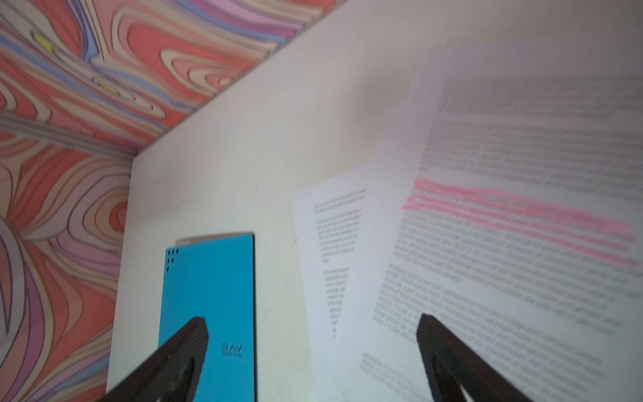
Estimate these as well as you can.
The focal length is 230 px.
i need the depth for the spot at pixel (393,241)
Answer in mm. I'd estimate 231 millimetres.
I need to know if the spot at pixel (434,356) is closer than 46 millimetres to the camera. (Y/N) N
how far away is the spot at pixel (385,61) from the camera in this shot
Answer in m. About 0.27 metres.
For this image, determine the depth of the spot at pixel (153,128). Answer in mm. Roughly 637 millimetres.
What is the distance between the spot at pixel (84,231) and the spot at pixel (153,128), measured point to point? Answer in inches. About 13 inches, straight-line.
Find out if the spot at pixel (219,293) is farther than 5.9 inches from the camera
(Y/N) Y
